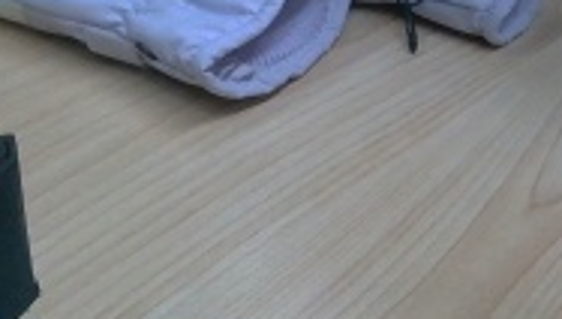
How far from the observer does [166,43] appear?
0.235 meters

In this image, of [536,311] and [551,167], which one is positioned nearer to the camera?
[536,311]

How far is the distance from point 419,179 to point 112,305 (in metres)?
0.106

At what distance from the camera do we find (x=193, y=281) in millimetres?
179

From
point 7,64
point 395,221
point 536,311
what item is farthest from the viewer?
point 7,64

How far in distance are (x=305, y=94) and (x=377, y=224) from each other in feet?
0.258

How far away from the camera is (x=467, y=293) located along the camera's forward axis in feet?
0.580

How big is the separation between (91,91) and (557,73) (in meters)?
0.195

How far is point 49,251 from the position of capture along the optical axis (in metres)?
0.187

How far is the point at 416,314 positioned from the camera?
0.171 metres

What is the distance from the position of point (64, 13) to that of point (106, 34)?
24 mm

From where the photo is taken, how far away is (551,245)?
0.192 m

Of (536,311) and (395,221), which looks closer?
(536,311)

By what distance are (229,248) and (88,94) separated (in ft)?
0.345

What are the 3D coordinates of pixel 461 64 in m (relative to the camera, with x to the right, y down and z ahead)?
(0.079, -0.041, 0.283)

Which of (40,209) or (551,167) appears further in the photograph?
(551,167)

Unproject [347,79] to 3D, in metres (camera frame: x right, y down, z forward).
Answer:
(0.028, -0.033, 0.272)

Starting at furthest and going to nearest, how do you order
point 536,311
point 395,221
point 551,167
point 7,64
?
point 7,64
point 551,167
point 395,221
point 536,311

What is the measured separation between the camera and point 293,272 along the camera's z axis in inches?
7.19

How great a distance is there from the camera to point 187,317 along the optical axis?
16.9 centimetres

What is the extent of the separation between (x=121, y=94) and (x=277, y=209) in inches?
3.64

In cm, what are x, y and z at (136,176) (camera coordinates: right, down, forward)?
(-4.8, 0.5, 21.7)

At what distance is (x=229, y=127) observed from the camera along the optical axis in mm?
241
